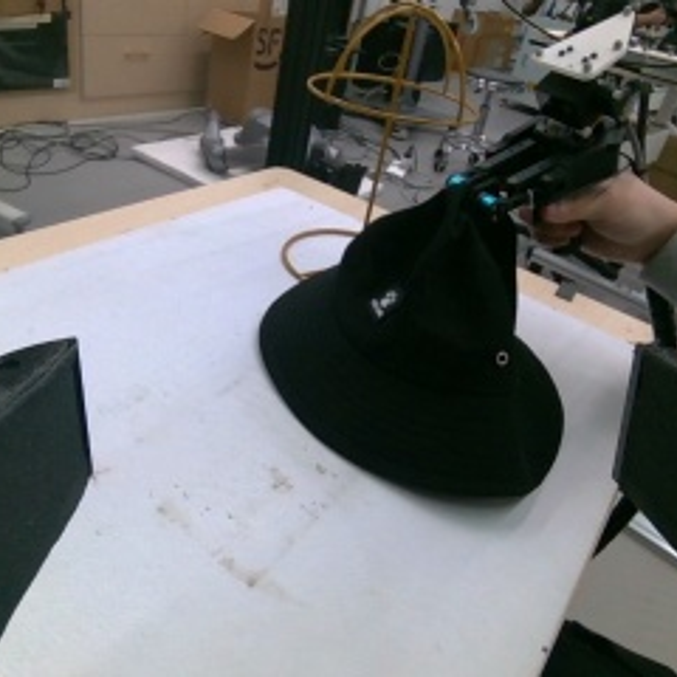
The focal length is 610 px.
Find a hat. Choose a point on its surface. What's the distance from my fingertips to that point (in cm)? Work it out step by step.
Where the fingertips would meet: at (343, 379), depth ~ 11.4 cm
Hat: at (413, 382), depth ~ 47.8 cm
Ahead = object depth - fingertip depth = 47.8 - 11.4 = 36.4 cm
Right of the fingertips ~ 8.6 cm
Down from the fingertips ~ 2.6 cm
Straight-line distance = sqrt(ahead**2 + right**2 + down**2) = sqrt(36.4**2 + 8.6**2 + 2.6**2) = 37.5 cm
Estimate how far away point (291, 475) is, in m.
0.403
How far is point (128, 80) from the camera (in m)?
3.041
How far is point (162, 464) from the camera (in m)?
0.392
